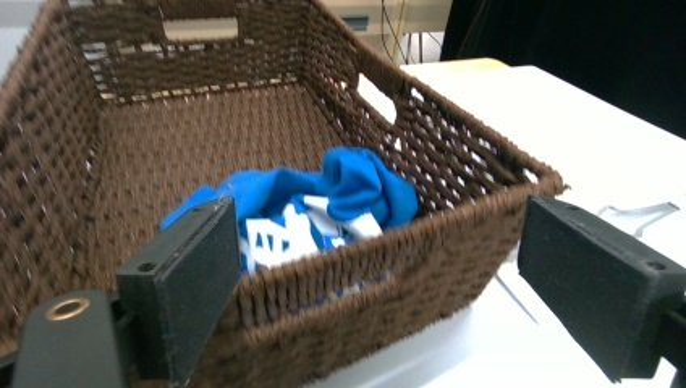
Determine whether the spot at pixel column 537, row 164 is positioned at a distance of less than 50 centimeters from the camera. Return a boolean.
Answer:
true
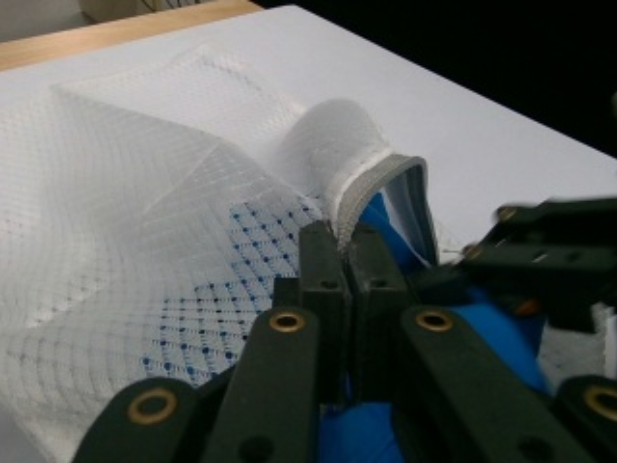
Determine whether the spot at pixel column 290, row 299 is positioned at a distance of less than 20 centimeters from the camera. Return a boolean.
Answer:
true
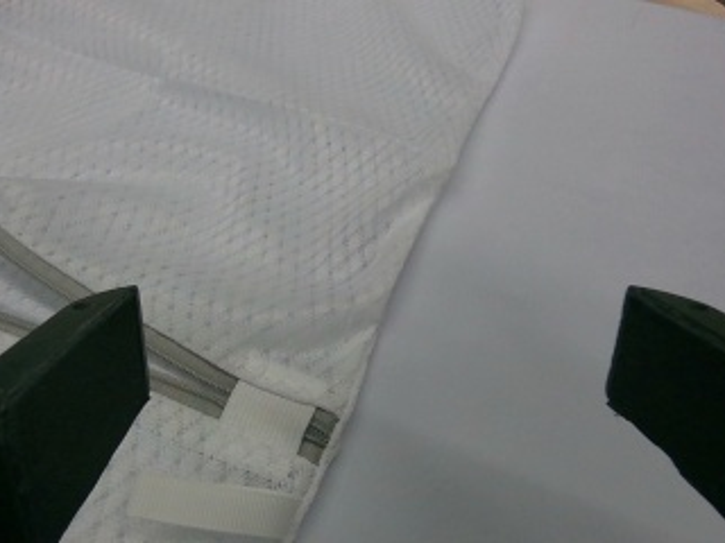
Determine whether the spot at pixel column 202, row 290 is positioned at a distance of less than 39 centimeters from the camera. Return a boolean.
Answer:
true
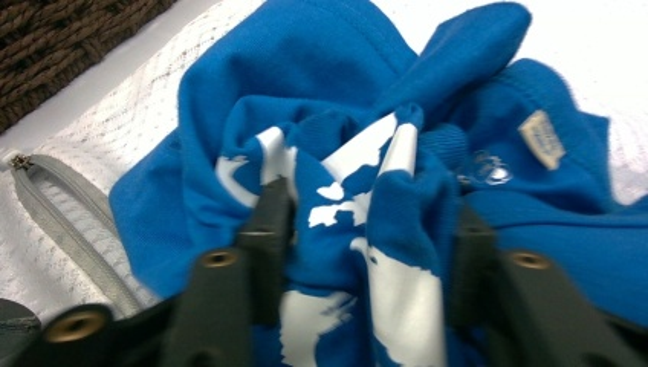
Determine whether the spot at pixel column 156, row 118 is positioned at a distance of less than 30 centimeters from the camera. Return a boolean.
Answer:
true
